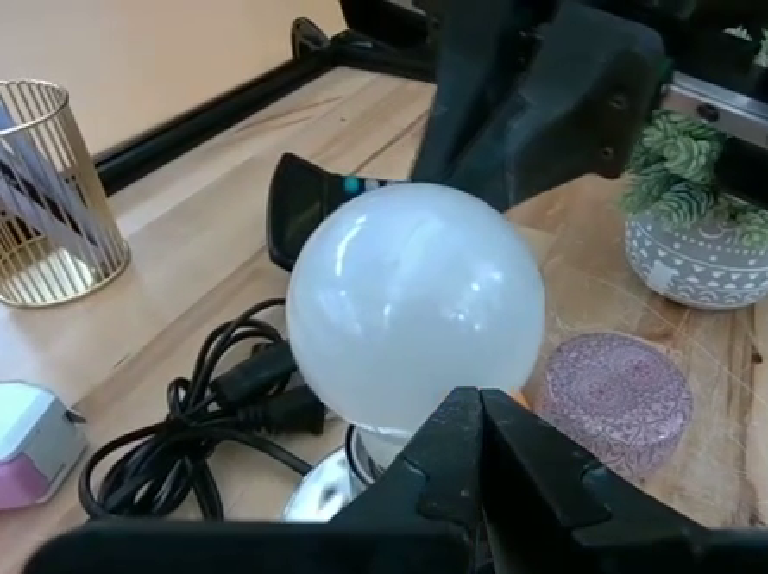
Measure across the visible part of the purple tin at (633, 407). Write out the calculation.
Actual size ~ 5.8 cm
Edges: (555, 350), (678, 440)
Apparent size = sqrt((678 - 555)**2 + (440 - 350)**2) = 152 px
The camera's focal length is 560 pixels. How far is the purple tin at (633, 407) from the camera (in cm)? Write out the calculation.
Depth = focal length * actual size / apparent size = 560 * 5.8 / 152 = 21.4 cm
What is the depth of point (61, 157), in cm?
29.0
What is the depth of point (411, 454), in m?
0.075
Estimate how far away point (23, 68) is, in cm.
61.2
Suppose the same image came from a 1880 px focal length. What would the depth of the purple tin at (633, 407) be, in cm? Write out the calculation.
Depth = focal length * actual size / apparent size = 1880 * 5.8 / 152 = 71.7 cm
